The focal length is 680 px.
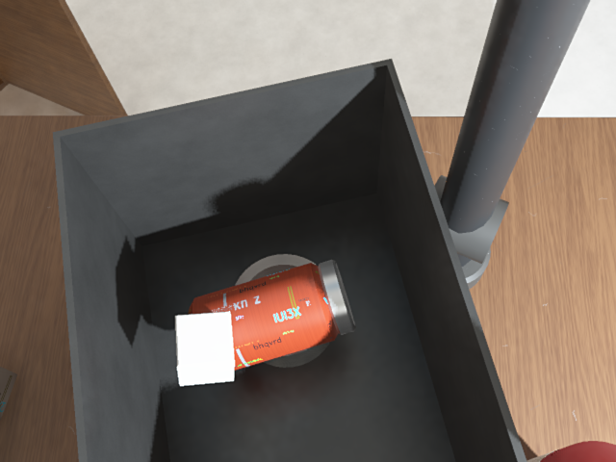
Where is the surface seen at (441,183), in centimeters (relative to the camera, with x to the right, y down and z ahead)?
(11.3, -4.0, 57.7)

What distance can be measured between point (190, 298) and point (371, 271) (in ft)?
0.598

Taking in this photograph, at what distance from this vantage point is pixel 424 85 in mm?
1742

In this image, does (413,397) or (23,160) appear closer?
(413,397)

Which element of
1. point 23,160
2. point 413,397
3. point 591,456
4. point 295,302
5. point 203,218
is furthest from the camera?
point 23,160

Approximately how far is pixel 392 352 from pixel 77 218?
31.3 centimetres

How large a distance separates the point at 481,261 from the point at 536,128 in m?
0.233

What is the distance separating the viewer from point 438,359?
575 millimetres

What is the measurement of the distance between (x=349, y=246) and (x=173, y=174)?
0.199 meters

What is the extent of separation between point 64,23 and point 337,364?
3.379ft

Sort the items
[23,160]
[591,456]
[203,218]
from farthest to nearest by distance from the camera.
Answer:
[23,160] > [203,218] > [591,456]

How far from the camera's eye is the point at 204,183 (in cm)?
61.4

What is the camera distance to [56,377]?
0.657 m

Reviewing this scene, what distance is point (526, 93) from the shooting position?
1.254ft

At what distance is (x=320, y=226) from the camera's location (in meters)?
0.700

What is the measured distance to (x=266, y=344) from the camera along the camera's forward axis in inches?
21.54

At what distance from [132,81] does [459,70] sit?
2.811 ft

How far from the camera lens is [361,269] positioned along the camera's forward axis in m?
0.679

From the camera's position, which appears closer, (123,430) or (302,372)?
(123,430)

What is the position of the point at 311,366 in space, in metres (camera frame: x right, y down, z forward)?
(0.003, 0.128, 0.644)

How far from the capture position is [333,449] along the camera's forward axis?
2.011 feet

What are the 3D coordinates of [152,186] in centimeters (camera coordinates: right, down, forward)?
(-13.7, -3.9, 59.8)

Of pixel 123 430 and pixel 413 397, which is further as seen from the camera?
pixel 413 397
